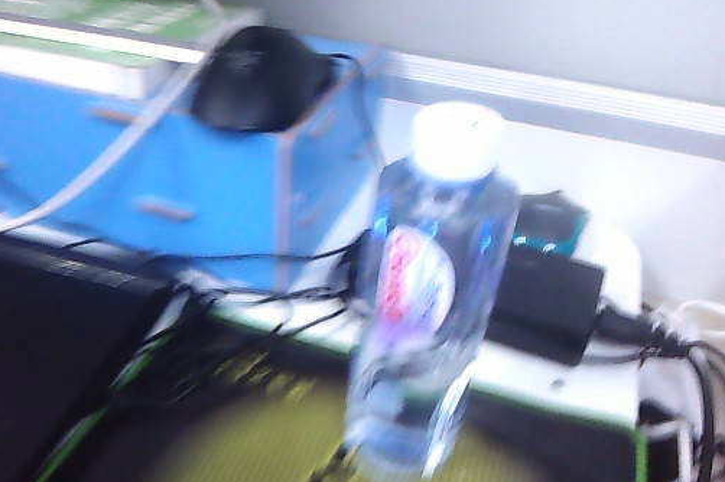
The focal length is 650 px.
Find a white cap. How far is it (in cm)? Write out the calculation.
Pixel: (455, 134)
Edges: (414, 140), (500, 143)
Span in pixels = sqrt((500 - 414)^2 + (143 - 140)^2) = 86 px
Real span ≈ 3.3 cm
Distance from the camera = focal length * real span / span in pixels = 650 * 3.3 / 86 = 24.9 cm
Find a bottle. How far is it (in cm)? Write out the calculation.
Pixel: (432, 261)
Edges: (358, 275), (490, 308)
Span in pixels = sqrt((490 - 358)^2 + (308 - 275)^2) = 136 px
Real span ≈ 5.8 cm
Distance from the camera = focal length * real span / span in pixels = 650 * 5.8 / 136 = 27.7 cm
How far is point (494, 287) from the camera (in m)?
0.279
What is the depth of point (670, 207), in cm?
51.3
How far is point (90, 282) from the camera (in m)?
0.414
